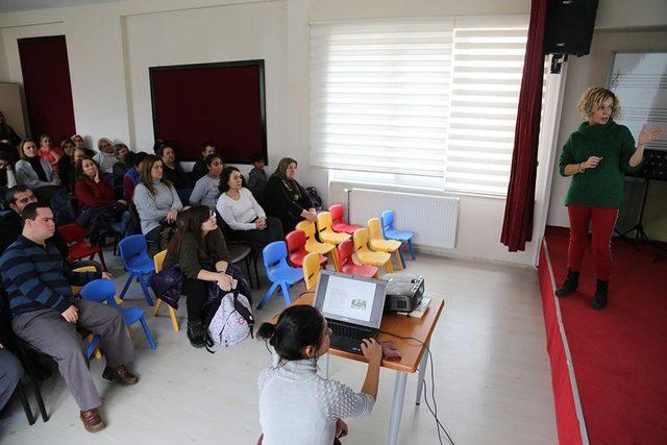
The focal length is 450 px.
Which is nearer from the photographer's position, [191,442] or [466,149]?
[191,442]

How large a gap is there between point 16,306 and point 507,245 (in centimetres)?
440

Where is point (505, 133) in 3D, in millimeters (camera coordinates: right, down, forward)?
(1901, -976, 4926)

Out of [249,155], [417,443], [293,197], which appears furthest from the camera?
[249,155]

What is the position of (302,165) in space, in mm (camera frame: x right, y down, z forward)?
(-417, -778, 6066)

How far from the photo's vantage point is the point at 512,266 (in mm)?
5195

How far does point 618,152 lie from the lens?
2.98 m

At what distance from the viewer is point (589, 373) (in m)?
2.46

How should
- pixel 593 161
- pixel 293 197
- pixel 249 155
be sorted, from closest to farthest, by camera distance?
pixel 593 161
pixel 293 197
pixel 249 155

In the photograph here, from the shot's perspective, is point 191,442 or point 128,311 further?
point 128,311

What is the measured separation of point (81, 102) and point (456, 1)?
6.19 m

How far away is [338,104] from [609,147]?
3.41m

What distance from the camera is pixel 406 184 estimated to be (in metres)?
5.69

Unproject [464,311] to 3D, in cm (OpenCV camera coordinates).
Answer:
(119, 80, 405)

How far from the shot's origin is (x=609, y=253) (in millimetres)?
3076

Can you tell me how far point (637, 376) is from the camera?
2.46 m

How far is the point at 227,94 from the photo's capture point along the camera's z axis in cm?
652

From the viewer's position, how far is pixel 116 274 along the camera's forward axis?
15.9 feet

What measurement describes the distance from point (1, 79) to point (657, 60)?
9972 millimetres

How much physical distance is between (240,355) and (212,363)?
21 centimetres

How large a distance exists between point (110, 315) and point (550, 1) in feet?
14.7

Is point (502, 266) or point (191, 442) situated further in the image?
point (502, 266)

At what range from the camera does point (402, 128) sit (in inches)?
214
